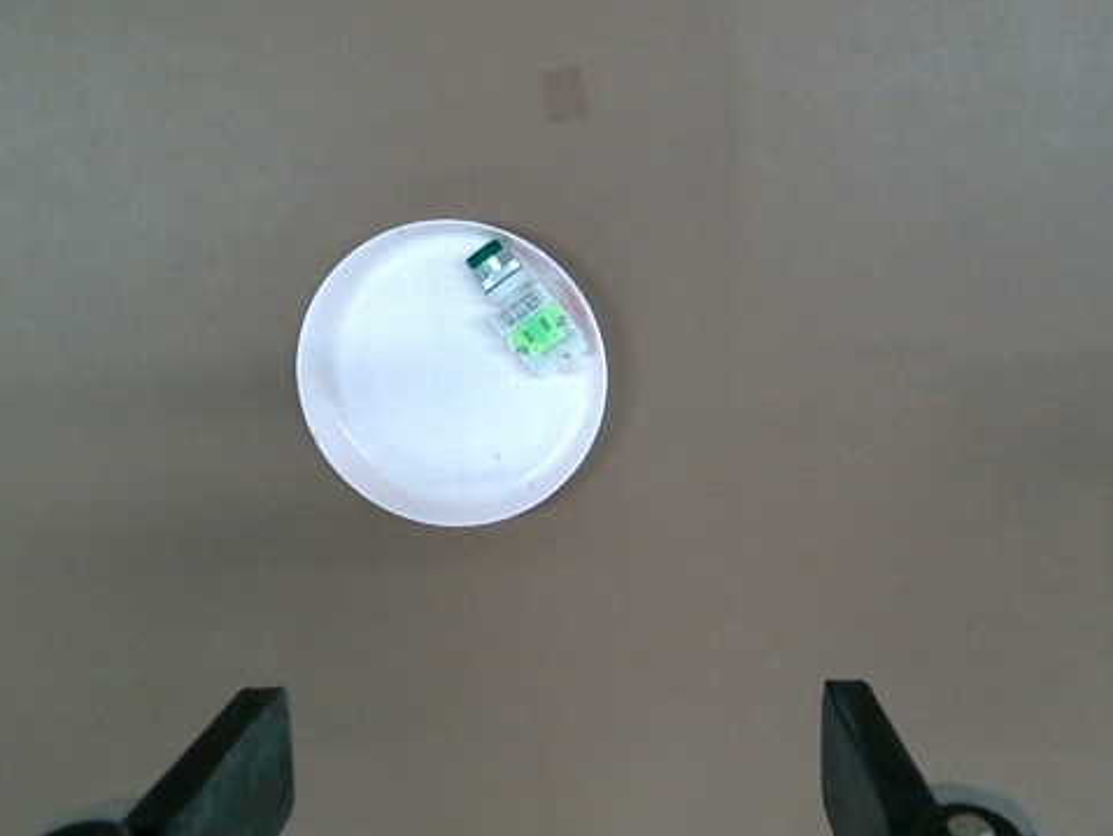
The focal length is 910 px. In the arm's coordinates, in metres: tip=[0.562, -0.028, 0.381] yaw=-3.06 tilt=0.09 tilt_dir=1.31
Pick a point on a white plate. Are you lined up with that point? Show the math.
White plate: at (429, 415)
Spot straight below the gripper: (623, 349)
Error right in the picture ≈ -0.120 m
Error up in the picture ≈ -0.040 m
Picture right, in the arm's axes = (cos(yaw), sin(yaw)) = (cos(-3.06), sin(-3.06)) = (-0.997, -0.082)
Picture up, in the arm's axes = (-sin(yaw), cos(yaw)) = (0.082, -0.997)
Move = error right × picture right + error up × picture up = -0.120 × (-0.997, -0.082) + (-0.040) × (0.082, -0.997) = (0.116, 0.050) m
Target = tip + move = (0.562, -0.028) + (0.116, 0.050) = (0.678, 0.022) m
Length of the move = √(0.116² + 0.050²) = 0.126 m
Lined up (within 0.02 m)? 0.126 ≥ 0.02, so no
